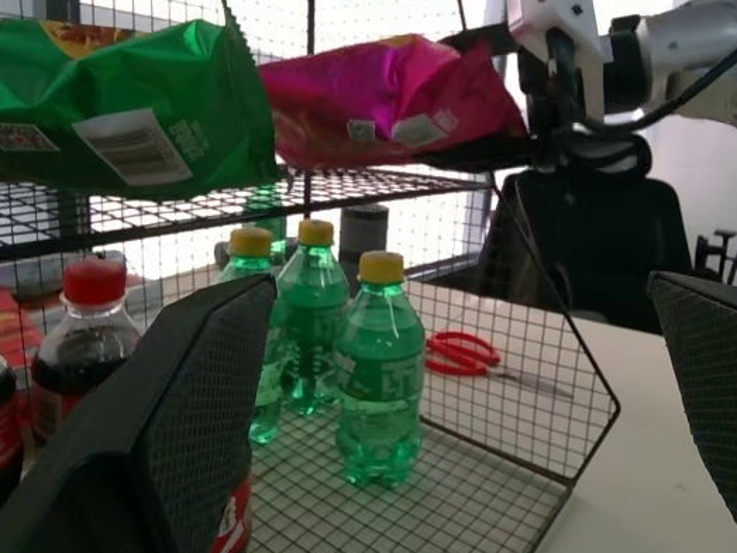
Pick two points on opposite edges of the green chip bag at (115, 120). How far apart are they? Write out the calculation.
Physical size ≈ 5.4 cm
Opposite edges: (111, 28), (119, 195)
Size in pixels = √((119 − 111)² + (195 − 28)²) = 167 px
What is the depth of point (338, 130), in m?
0.278
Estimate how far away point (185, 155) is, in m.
0.178
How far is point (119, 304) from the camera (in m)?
0.297
